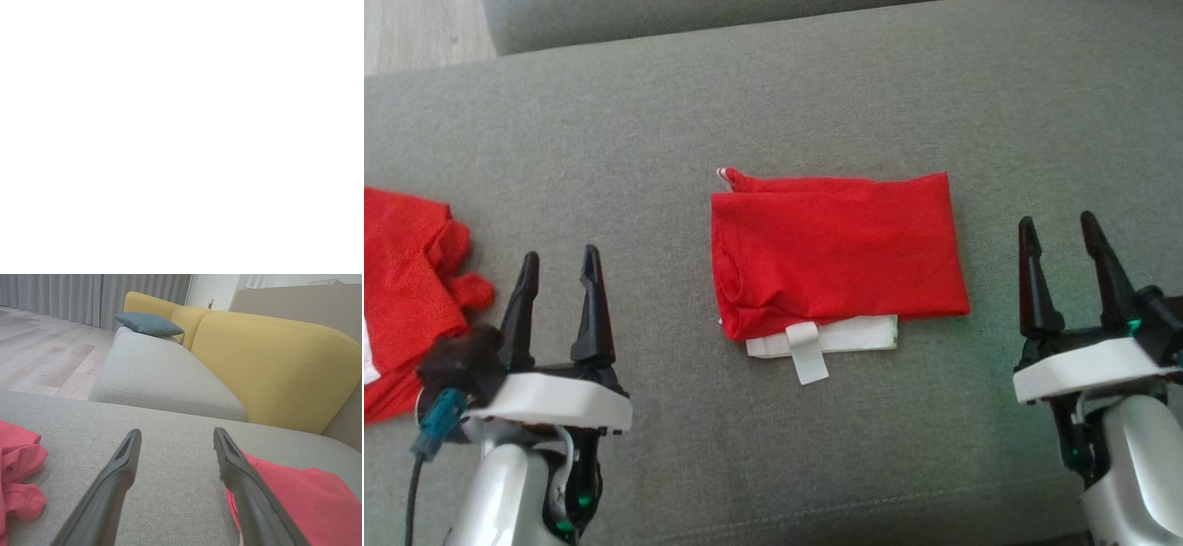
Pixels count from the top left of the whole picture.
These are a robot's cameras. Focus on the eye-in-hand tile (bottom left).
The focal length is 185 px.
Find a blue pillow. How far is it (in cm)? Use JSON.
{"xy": [147, 323], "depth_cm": 150.4}
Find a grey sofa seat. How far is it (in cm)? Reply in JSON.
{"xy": [161, 372], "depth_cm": 68.9}
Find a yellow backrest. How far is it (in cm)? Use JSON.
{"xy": [273, 356], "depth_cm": 66.4}
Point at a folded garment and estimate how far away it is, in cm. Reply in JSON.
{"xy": [312, 501], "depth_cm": 21.2}
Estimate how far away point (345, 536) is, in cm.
19.3
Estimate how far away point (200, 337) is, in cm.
140.3
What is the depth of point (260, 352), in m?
0.733
